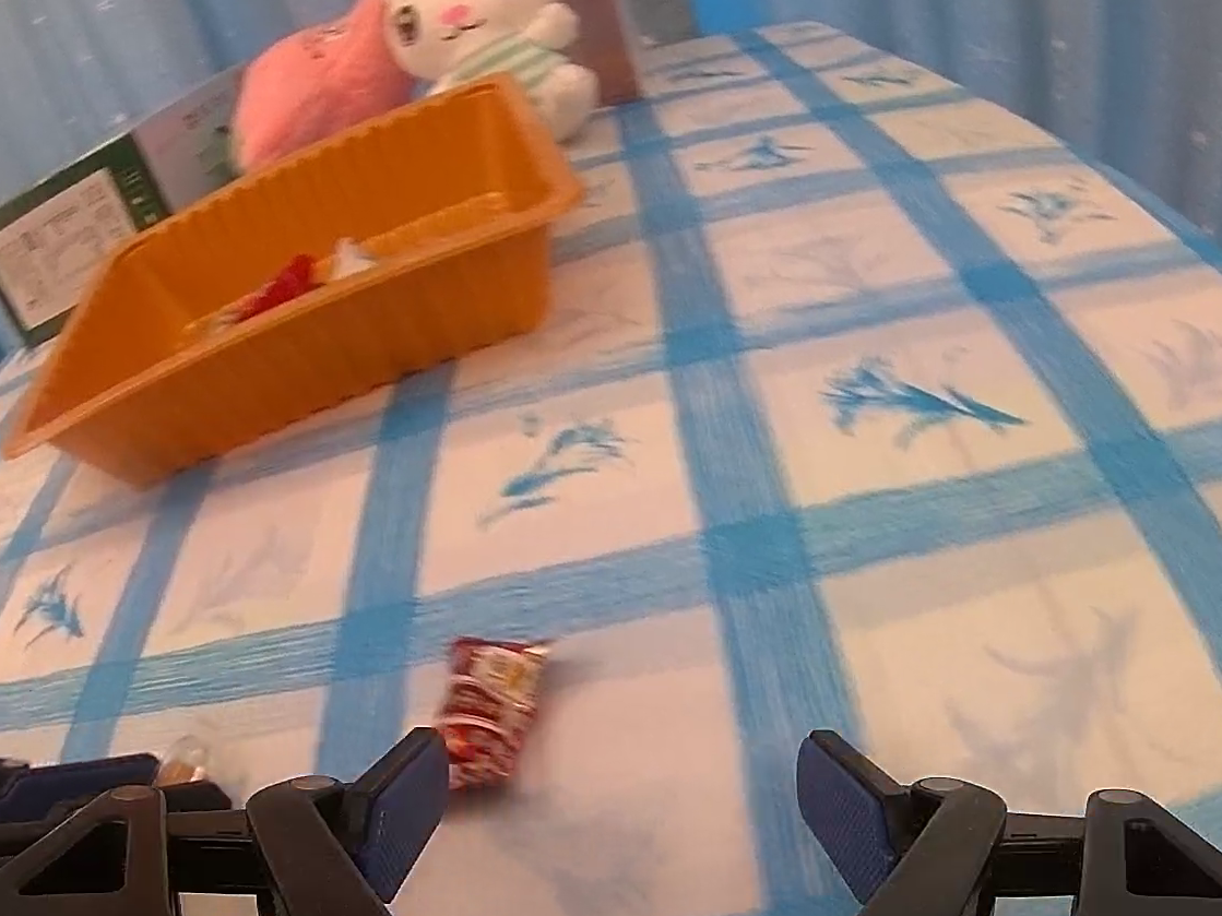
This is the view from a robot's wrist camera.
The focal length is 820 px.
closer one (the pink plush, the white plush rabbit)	The white plush rabbit
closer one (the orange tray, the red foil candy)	The red foil candy
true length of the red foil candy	0.04 m
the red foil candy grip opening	0.02 m
